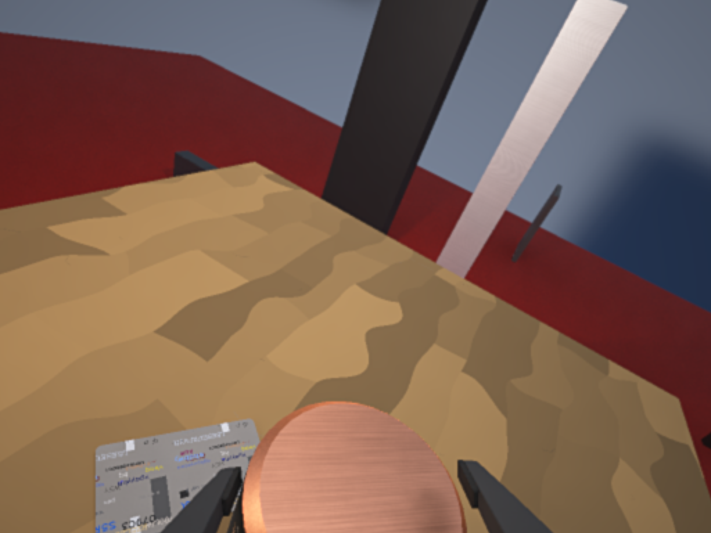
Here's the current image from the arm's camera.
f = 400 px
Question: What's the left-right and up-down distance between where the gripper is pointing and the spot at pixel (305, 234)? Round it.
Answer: Left 5 centimeters; up 7 centimeters.

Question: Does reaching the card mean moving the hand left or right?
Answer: Left.

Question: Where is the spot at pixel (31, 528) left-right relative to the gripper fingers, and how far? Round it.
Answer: Left 14 centimeters.

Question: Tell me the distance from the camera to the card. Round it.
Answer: 21 centimeters.

